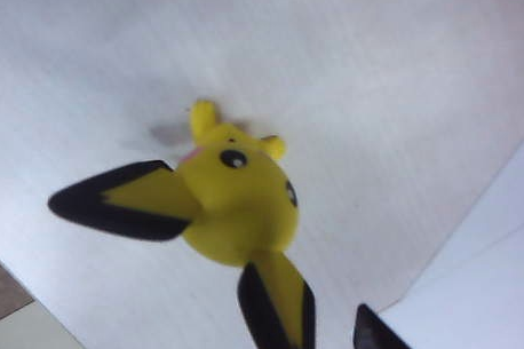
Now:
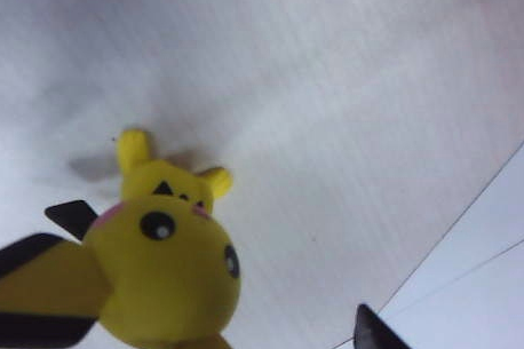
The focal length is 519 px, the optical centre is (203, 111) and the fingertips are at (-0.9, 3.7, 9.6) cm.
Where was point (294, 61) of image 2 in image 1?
[338, 42]
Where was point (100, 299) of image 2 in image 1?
[193, 208]
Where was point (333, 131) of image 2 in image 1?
[372, 105]
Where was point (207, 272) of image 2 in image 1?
[273, 198]
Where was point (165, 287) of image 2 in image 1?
[241, 203]
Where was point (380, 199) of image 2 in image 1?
[415, 170]
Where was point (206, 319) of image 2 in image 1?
[273, 236]
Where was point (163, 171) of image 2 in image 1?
[231, 130]
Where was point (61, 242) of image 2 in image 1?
[160, 168]
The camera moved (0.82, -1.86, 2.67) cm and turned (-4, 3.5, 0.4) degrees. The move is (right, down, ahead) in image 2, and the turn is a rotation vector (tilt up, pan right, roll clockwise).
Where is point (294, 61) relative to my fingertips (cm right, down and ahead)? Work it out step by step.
Match in image 1: (338, 42)
Lens distortion: small
With the camera's turn undone = (338, 42) rotated by (4, -3.5, -0.4) degrees = (305, 5)
Disparity in y = 5 − 61 = -56 px
Pixels from centre = 5 − 111 = -106 px
Depth = (focal length × move down − pixels from centre × move ahead) / disparity = (519 × (-1.86) − (-106) × 2.67) / (-56) = (-965.34 − (-283.02)) / (-56) = -682.32 / (-56) = 12.2 cm
Right of the camera = (x − centre x) × depth / focal length = (294 − 203) × 12.2 / 519 = 2.1 cm
Down from the camera = (y − centre y) × depth / focal length = (61 − 111) × 12.2 / 519 = -1.2 cm
From the fingertips = (right, down, depth) − fingertips = (2.1, -1.2, 12.2) − (-0.9, 3.7, 9.6) = (3.0, -4.9, 2.6) cm
Between the fingers? no
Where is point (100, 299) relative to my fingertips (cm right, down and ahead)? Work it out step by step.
Match in image 1: (193, 208)
Lens distortion: small
With the camera's turn undone = (193, 208) rotated by (4, -3.5, -0.4) degrees = (162, 171)
Disparity in y = 171 − 299 = -128 px
Pixels from centre = 171 − 111 = 60 px
Depth = (focal length × move down − pixels from centre × move ahead) / disparity = (519 × (-1.86) − 60 × 2.67) / (-128) = (-965.34 − 160.2) / (-128) = -1125.54 / (-128) = 8.8 cm
Right of the camera = (x − centre x) × depth / focal length = (100 − 203) × 8.8 / 519 = -1.7 cm
Down from the camera = (y − centre y) × depth / focal length = (299 − 111) × 8.8 / 519 = 3.2 cm
From the fingertips = (right, down, depth) − fingertips = (-1.7, 3.2, 8.8) − (-0.9, 3.7, 9.6) = (-0.8, -0.5, -0.8) cm
Between the fingers? yes
